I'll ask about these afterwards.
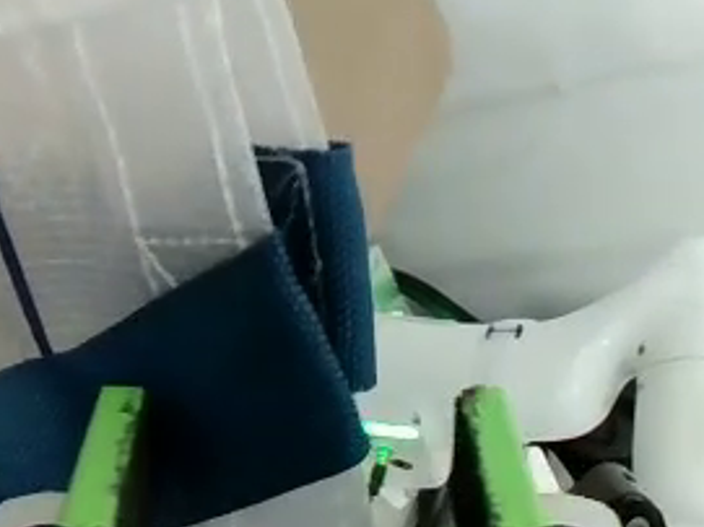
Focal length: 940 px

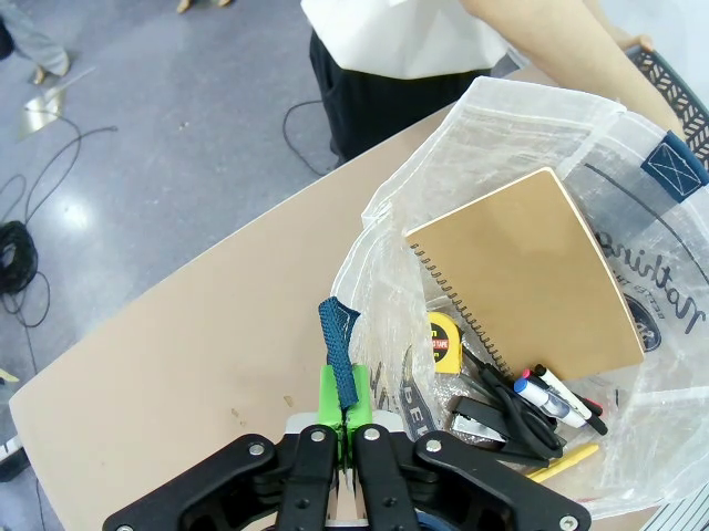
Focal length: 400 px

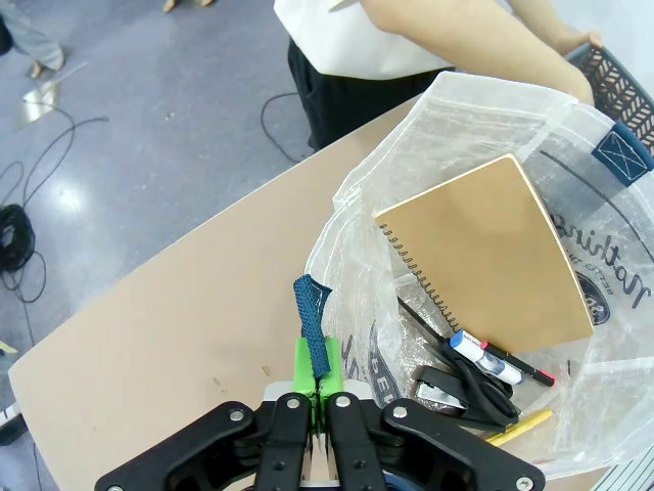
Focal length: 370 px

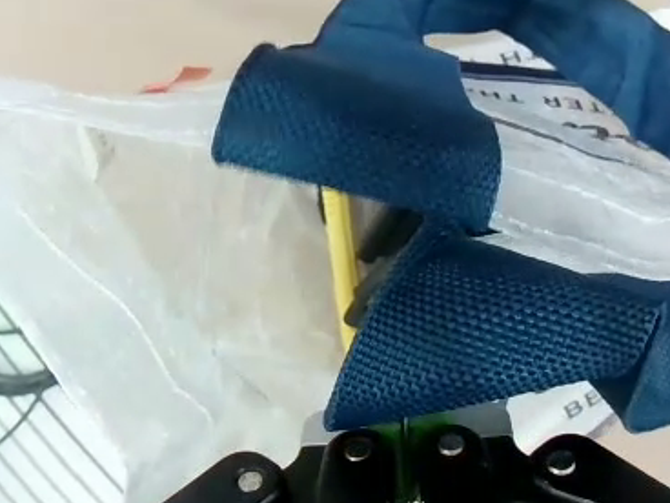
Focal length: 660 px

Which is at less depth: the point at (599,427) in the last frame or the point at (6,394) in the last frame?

point at (599,427) in the last frame

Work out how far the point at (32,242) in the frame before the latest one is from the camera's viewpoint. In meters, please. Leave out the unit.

1.50

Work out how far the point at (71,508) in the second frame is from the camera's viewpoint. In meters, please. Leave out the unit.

0.36

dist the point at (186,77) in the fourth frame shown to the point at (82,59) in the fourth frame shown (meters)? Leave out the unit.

0.08

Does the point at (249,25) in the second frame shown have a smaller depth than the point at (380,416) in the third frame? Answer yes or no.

no

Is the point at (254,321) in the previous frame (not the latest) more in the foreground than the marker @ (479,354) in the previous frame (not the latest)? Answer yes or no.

no

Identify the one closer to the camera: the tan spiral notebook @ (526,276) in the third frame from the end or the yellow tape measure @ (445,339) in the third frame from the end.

tan spiral notebook

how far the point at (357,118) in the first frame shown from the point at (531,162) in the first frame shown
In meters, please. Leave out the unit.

0.78

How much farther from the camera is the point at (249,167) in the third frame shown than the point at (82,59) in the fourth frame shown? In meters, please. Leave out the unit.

1.09

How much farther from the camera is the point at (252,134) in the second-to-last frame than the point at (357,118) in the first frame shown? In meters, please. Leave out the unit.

0.85

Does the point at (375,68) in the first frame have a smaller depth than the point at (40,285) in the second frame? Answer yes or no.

yes

